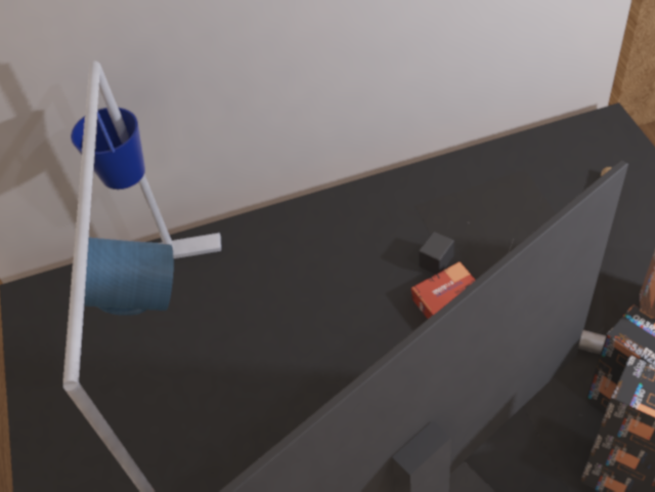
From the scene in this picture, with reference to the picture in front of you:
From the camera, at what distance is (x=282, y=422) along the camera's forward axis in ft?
3.68

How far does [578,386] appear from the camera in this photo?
3.635 ft

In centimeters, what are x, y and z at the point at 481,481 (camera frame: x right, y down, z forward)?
(19.6, 29.9, 103.2)

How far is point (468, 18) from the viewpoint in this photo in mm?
1258

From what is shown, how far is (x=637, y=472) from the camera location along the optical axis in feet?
3.05

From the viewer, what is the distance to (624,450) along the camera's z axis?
91.0 centimetres

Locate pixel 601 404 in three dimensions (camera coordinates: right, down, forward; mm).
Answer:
(366, 211, 1075)

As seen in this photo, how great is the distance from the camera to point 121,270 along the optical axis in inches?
33.89

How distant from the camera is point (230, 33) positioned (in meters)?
1.15

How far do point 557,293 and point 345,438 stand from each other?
294 millimetres

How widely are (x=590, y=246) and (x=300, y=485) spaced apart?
1.243ft

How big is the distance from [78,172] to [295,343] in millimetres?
422

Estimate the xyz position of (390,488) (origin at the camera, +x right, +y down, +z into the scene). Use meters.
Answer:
(0.065, 0.249, 0.837)

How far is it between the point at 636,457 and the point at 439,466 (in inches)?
10.01

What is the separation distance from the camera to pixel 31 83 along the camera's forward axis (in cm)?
112.2

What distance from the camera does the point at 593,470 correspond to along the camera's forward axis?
3.237 feet

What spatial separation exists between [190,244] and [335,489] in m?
0.67

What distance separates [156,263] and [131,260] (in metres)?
0.03
